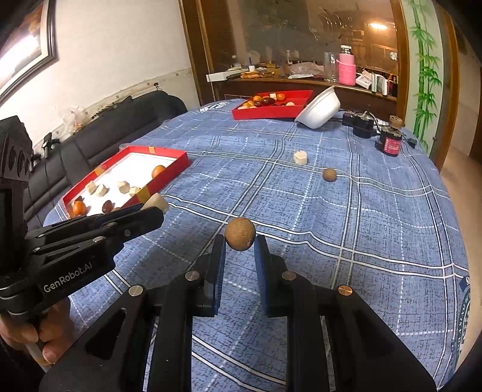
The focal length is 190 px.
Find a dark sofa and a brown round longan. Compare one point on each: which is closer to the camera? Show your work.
Dark sofa: at (99, 135), depth ≈ 97.4 cm
Brown round longan: at (240, 233), depth ≈ 11.4 cm
Depths: 11.4 < 97.4
Answer: brown round longan
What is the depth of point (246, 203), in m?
0.260
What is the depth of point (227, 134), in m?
0.463
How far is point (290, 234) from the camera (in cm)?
20.9
